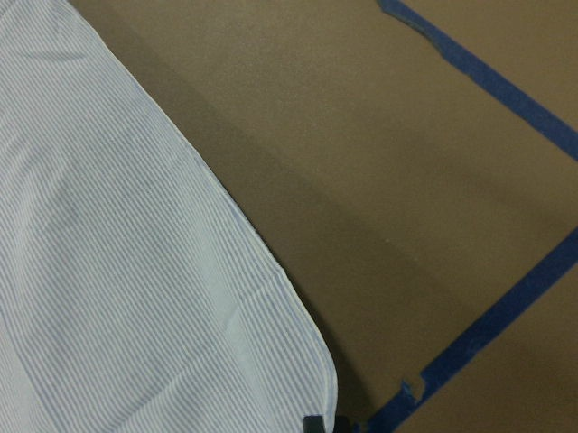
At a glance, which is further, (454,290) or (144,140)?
(144,140)

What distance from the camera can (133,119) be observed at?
0.802 feet

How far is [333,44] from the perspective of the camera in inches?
8.73

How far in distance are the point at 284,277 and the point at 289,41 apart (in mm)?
128

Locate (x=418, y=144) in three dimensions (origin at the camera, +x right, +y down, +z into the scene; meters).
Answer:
(0.062, -0.034, 0.201)

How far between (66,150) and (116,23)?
8.6 cm

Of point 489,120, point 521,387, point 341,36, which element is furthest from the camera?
point 341,36

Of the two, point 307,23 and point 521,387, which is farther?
point 307,23

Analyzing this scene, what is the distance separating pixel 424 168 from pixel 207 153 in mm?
115

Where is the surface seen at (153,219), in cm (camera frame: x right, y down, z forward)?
(-7.5, 0.2, 22.9)

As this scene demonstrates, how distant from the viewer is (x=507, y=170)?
18.8 cm

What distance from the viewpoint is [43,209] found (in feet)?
0.808

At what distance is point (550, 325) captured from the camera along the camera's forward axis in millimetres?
174

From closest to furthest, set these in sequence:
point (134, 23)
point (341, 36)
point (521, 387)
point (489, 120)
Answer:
point (521, 387) → point (489, 120) → point (341, 36) → point (134, 23)

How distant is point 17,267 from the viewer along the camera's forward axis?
24.3 centimetres

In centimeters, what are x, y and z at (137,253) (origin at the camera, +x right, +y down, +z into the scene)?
(-8.3, 2.1, 22.8)

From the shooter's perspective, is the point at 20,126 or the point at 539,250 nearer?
the point at 539,250

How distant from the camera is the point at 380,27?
0.216m

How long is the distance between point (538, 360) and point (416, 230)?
7.3 centimetres

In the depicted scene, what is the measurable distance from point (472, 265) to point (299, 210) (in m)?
0.085

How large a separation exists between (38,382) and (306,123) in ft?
0.659

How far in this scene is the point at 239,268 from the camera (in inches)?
8.25

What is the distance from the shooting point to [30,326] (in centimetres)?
23.3
